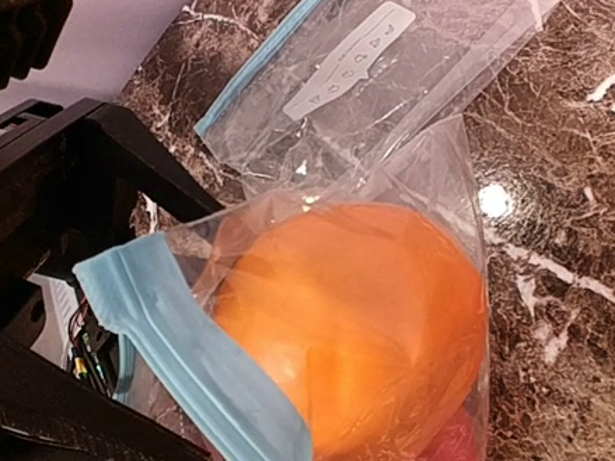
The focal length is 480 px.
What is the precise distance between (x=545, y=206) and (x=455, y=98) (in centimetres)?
8.3

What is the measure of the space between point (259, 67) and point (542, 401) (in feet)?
0.99

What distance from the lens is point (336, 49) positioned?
1.048ft

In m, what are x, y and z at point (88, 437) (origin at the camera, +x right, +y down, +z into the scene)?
(-0.041, 0.039, 0.078)

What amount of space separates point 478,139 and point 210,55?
0.898 ft

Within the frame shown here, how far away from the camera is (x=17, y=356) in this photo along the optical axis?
76 millimetres

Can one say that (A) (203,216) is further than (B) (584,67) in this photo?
No

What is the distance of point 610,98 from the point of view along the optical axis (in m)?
0.20

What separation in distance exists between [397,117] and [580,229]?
0.410 ft

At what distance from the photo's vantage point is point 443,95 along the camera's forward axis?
0.26 m

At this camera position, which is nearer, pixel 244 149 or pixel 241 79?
pixel 244 149

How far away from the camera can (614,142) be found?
199 mm

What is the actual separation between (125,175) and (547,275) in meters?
0.18

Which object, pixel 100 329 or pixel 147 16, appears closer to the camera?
pixel 100 329

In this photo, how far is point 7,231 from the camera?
0.11 meters

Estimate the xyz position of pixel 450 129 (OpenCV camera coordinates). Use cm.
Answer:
(7.8, -5.5, 25.0)

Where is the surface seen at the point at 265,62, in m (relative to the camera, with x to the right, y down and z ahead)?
(-0.033, -0.132, 0.359)

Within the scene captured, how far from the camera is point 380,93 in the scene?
0.29m

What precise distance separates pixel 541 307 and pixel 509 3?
0.18 m

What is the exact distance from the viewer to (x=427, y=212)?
24.2 cm

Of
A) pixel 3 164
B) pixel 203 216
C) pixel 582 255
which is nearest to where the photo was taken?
pixel 3 164

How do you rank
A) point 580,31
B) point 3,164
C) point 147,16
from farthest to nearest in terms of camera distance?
point 147,16, point 580,31, point 3,164

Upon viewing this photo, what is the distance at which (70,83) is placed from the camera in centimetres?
50.1
